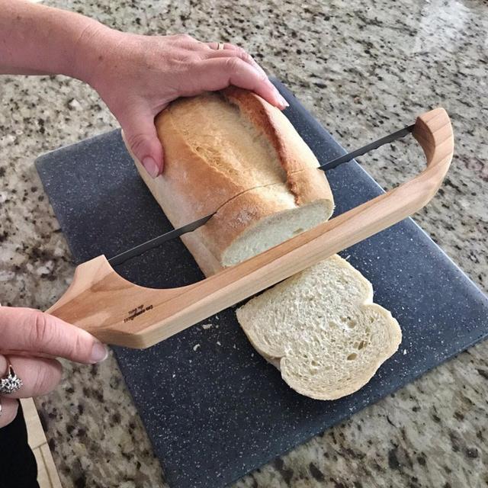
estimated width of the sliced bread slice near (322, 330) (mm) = 122
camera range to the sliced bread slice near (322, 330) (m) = 0.612
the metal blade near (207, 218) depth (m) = 0.590
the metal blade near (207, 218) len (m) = 0.235
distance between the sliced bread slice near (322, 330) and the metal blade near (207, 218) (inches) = 4.8
